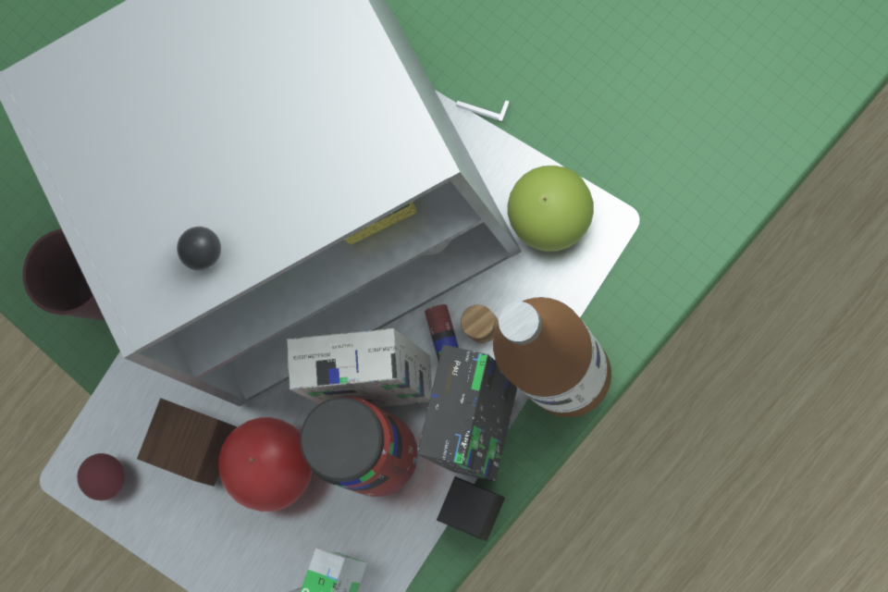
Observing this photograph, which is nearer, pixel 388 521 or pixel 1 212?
pixel 388 521

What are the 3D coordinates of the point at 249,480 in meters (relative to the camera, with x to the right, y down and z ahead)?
(-0.168, 0.159, 1.790)

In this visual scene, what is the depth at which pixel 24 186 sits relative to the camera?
1.957 m

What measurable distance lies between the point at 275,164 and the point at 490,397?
28.7cm

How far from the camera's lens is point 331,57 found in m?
1.583

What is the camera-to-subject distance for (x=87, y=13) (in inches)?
77.78

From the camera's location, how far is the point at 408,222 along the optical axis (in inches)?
67.33

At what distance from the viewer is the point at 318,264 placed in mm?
1718

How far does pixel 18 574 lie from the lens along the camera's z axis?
288.4 cm

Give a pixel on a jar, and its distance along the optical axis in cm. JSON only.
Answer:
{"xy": [358, 447], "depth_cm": 170.3}

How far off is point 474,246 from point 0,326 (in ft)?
4.208

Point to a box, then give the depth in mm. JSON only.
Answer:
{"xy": [467, 414], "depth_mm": 1668}

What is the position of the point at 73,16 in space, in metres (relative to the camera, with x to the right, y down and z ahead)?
(-0.354, -0.267, 1.978)

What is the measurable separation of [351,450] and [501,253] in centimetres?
25.4

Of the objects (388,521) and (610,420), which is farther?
(610,420)

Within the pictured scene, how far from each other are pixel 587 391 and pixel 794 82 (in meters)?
0.346

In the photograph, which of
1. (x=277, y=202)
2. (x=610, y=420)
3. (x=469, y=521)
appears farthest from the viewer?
(x=610, y=420)

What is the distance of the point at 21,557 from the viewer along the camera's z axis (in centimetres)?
288.8

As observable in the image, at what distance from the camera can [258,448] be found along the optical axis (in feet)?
5.879
